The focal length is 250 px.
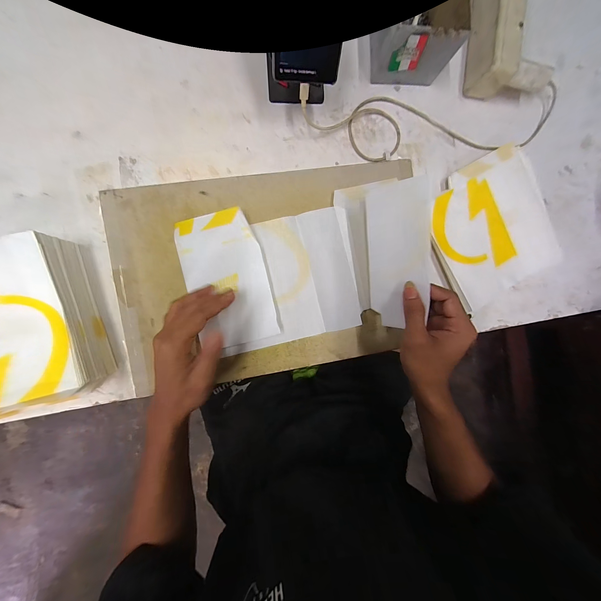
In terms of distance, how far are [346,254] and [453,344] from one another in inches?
6.96

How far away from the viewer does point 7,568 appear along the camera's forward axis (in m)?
1.00

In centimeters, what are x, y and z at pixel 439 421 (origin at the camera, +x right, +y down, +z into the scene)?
(16.5, 14.4, 30.3)

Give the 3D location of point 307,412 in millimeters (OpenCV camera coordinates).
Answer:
(13, 207, 471)

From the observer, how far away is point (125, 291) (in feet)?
1.14

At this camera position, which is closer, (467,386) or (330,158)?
(330,158)

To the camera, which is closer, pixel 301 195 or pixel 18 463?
pixel 301 195

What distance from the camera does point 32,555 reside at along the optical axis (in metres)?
1.02

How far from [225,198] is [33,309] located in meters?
0.26

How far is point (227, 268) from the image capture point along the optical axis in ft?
1.13

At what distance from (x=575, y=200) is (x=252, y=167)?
0.54 metres

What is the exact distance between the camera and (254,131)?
0.36m

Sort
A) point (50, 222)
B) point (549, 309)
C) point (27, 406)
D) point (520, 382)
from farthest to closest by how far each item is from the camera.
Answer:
point (520, 382), point (549, 309), point (50, 222), point (27, 406)

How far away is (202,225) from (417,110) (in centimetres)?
36.3

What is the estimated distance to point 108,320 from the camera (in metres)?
0.35

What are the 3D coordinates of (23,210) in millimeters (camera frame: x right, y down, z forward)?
(-362, -118, 333)

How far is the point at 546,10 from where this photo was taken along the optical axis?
42.2 cm

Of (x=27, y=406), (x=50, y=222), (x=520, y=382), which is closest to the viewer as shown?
(x=27, y=406)

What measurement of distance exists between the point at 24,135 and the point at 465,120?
2.053 ft

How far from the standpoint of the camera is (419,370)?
0.931 feet

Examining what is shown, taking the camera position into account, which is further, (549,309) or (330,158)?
(549,309)

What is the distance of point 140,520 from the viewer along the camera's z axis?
0.927ft

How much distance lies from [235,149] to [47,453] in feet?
4.45
